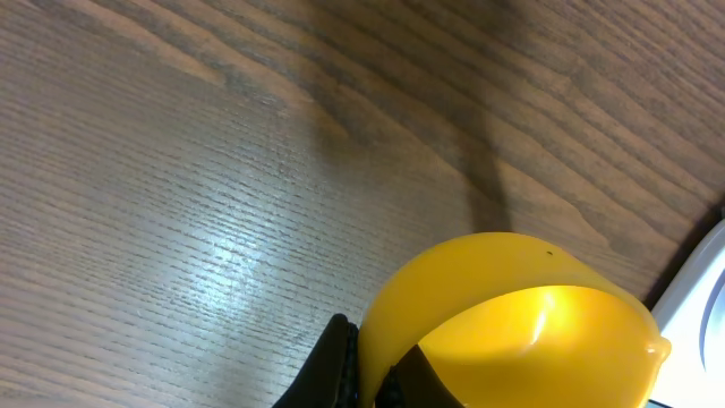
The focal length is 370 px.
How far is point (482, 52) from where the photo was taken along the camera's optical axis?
6.75 inches

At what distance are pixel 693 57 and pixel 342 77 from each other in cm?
17.9

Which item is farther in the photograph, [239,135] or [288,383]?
[288,383]

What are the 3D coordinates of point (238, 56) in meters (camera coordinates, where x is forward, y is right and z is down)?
(0.159, -0.055, -0.064)

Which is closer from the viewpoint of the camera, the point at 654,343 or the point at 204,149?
the point at 654,343

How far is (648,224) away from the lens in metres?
0.207

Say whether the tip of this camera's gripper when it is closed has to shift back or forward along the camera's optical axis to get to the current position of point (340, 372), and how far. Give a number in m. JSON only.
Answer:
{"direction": "back", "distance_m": 0.030}

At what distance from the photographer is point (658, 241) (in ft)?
0.693

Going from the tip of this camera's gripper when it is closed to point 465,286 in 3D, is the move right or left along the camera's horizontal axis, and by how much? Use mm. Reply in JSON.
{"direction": "right", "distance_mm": 22}

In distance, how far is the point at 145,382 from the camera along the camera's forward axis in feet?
0.634

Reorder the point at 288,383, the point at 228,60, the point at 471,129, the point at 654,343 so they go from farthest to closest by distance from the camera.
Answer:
the point at 288,383, the point at 471,129, the point at 228,60, the point at 654,343

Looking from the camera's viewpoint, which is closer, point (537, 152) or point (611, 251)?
point (537, 152)

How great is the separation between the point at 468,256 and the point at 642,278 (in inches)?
7.66

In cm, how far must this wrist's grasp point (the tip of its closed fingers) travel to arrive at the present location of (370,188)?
9.6

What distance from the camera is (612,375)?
107mm

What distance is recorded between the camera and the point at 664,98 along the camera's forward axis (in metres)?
0.189

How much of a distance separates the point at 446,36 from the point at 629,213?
0.466ft

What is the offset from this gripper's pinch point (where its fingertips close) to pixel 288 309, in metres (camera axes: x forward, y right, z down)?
(0.098, -0.039, 0.022)

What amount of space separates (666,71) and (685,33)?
1.9 cm

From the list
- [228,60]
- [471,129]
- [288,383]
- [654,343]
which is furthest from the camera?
[288,383]

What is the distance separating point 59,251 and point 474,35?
218mm

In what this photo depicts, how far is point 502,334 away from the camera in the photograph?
0.108m

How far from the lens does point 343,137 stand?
0.569 feet

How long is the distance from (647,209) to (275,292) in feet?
0.688

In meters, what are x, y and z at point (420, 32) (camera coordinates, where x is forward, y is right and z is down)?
(0.166, 0.026, -0.078)

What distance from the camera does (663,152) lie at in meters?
0.197

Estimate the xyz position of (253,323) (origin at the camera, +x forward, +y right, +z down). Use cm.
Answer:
(19.2, -5.8, 6.2)
